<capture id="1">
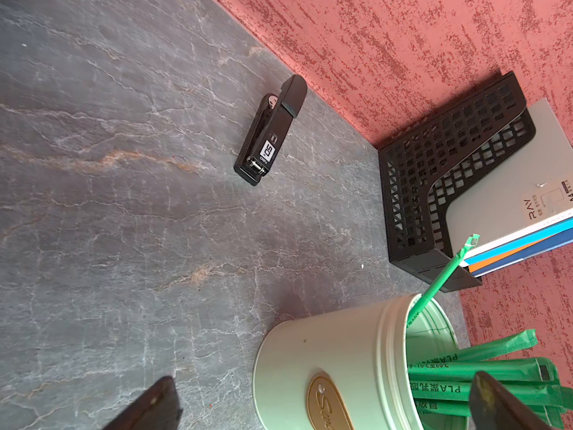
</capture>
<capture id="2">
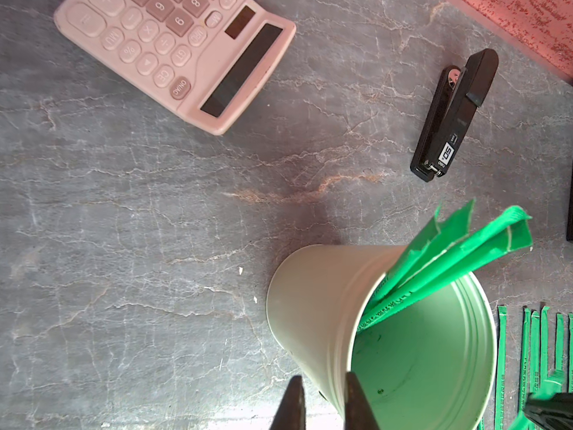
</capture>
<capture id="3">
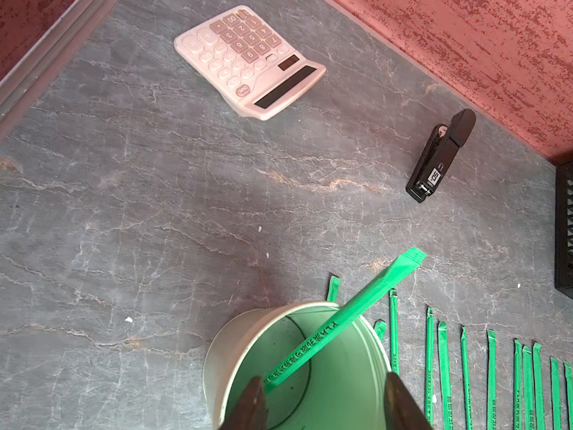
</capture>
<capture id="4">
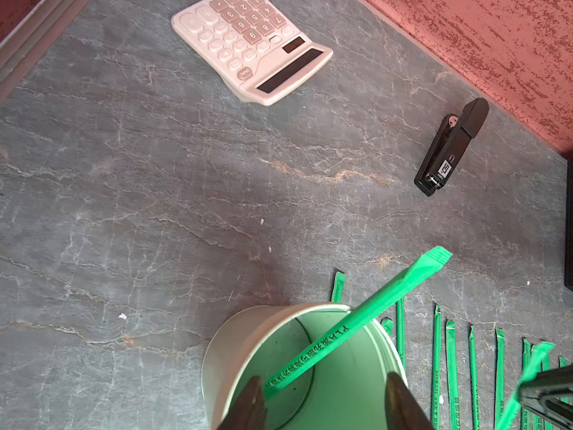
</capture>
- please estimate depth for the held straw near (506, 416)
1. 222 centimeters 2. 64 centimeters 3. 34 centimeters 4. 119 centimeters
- 3
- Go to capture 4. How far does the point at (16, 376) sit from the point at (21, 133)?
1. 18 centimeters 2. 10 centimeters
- 1
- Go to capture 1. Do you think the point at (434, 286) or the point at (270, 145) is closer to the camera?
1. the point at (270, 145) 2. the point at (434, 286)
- 2
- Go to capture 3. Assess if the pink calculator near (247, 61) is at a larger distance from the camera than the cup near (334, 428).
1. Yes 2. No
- 1
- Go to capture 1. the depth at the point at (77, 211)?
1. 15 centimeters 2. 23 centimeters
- 2
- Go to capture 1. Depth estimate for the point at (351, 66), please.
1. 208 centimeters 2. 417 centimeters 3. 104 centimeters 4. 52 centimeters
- 4
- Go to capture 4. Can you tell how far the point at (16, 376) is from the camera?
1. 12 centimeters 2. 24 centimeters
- 2
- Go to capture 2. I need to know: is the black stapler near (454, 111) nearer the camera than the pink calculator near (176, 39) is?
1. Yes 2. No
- 2
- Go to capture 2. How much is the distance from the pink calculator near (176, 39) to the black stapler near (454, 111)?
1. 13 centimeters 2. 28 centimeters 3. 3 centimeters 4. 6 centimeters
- 2
